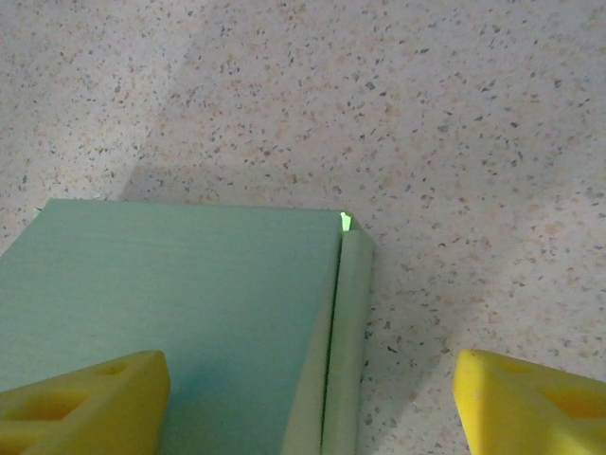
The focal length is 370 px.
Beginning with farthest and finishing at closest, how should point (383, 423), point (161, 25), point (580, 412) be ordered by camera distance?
point (161, 25) → point (383, 423) → point (580, 412)

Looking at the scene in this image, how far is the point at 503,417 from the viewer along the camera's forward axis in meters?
0.072

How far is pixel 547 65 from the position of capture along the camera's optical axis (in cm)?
15.2

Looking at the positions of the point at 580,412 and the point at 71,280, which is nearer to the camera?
the point at 580,412

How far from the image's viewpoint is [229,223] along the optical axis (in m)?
0.141

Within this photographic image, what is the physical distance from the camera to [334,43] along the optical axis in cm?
18.4

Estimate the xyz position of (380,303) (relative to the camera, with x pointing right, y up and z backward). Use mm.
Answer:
(32, -31, -158)

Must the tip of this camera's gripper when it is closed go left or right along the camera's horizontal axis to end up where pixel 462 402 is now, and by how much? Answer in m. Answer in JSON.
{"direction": "right", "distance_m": 0.037}

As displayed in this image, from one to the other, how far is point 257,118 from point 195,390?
0.135 m

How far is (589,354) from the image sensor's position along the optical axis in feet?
0.436

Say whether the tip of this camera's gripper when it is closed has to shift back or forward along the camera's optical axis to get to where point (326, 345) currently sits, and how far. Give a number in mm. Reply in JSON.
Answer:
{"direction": "forward", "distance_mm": 31}

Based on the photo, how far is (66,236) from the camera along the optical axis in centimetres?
15.3

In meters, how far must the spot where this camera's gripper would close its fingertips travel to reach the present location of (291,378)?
0.011

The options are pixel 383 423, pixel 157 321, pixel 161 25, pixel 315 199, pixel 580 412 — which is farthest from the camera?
pixel 161 25

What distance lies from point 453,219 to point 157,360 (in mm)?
123

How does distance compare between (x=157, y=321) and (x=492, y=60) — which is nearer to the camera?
(x=157, y=321)

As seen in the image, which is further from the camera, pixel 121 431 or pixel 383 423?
pixel 383 423

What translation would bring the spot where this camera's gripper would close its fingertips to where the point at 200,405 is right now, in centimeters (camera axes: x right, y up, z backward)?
(-2.9, -1.2, -0.6)

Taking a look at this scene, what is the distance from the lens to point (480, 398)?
81mm

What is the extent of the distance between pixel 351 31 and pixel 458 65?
55mm

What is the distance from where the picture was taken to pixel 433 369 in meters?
0.148

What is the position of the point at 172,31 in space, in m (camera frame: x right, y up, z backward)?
(-0.078, 0.118, -0.218)

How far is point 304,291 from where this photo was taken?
0.389 feet

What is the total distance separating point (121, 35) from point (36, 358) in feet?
0.658

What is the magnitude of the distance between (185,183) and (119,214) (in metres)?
0.049

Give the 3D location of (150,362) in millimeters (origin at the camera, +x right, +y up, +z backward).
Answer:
(-36, -30, -85)

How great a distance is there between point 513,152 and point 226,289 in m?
0.126
